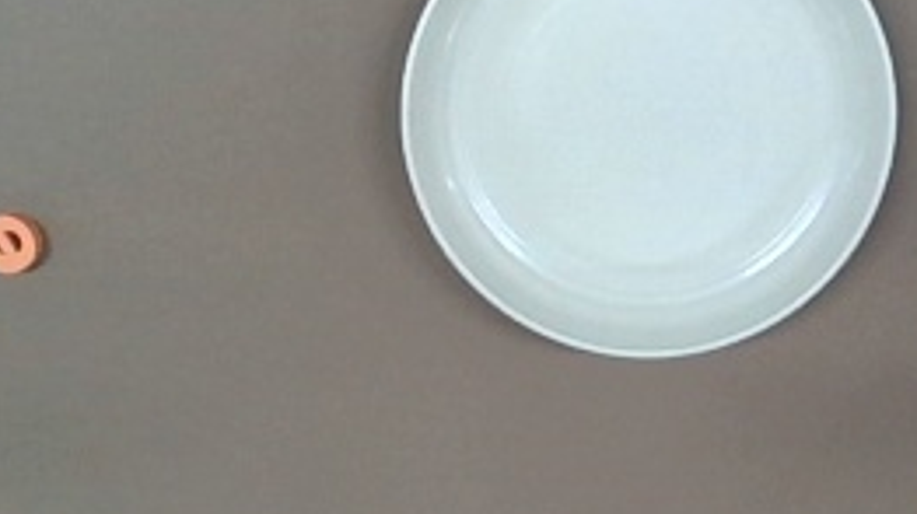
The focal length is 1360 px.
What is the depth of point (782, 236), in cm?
57.1
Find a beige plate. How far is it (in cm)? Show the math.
Pixel: (652, 117)
Edge pixels: (400, 113), (897, 113)
Size in the image = 897 − 400 = 497 px
Real size ≈ 19.9 cm
Distance = focal length × real size ÷ size in the image = 1360 × 19.9 ÷ 497 = 54.5 cm
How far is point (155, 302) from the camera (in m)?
0.586
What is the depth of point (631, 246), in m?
0.576
